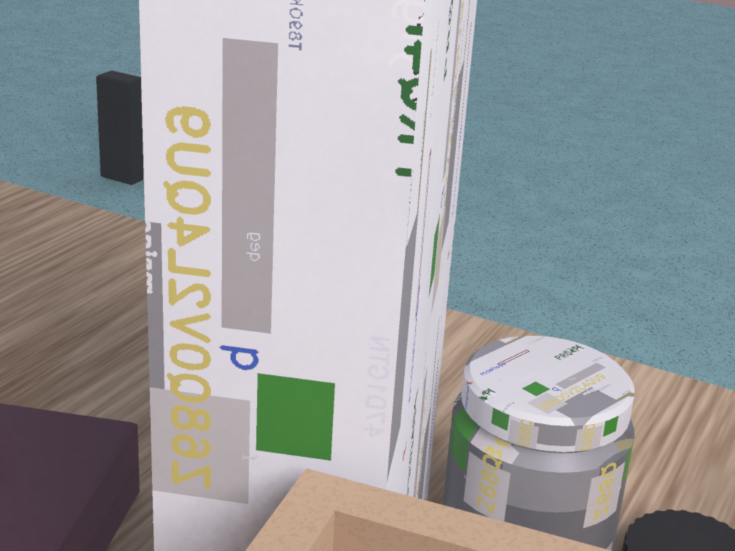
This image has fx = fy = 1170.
Quick one: the spot at (145, 5) nearer the lens than the jar at (542, 438)? Write 1 for yes and 0 for no. 1
How long would a straight line from the spot at (96, 57) to the spot at (145, 5) be? 125.5 inches
So is the spot at (96, 57) further from the camera than 75 inches, would you say? Write 1 for yes and 0 for no. 1
Which is closer to the camera if you compare the spot at (136, 308) and the spot at (565, 47)? the spot at (136, 308)
What distance is there between the jar at (542, 438) and the spot at (422, 280)? 5.5 inches
For this image, determine the depth of the spot at (147, 59). 8.9 inches
